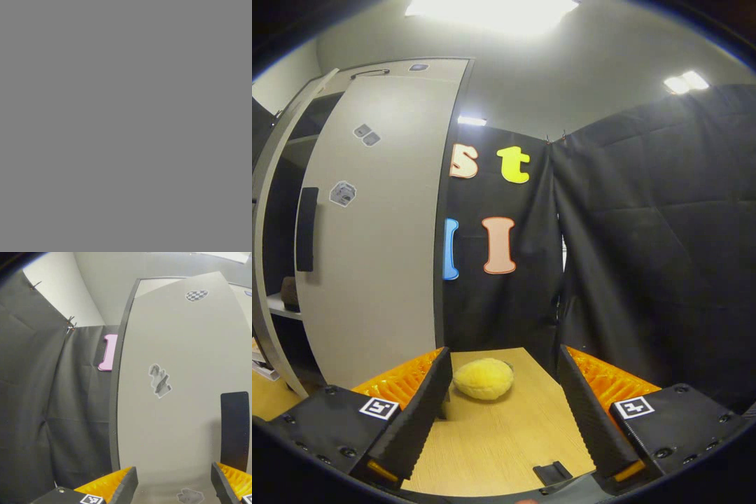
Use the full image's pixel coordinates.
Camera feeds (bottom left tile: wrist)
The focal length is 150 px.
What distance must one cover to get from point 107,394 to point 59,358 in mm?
506

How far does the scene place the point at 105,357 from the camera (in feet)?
3.45

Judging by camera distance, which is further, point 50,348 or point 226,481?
point 50,348

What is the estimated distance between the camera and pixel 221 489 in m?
0.06

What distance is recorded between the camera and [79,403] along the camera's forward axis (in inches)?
35.08

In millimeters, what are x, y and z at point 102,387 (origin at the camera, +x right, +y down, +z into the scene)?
(-151, 65, 941)

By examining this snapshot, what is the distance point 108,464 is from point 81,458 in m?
0.17

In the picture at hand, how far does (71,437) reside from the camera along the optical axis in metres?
0.80

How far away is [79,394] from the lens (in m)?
0.92

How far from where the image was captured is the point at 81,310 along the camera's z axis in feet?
6.76

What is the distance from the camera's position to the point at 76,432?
2.682ft

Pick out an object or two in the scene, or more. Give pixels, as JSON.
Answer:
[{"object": "tall pale shoe cabinet", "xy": [192, 410]}]

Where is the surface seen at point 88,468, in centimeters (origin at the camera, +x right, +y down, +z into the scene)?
(-28.2, 59.7, 72.9)

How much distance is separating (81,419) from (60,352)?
58.7cm

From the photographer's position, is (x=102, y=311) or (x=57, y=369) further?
(x=102, y=311)

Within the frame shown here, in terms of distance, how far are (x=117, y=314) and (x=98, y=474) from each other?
9.573 feet

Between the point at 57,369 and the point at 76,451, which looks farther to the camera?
the point at 57,369

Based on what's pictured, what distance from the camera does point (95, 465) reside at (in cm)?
73.5
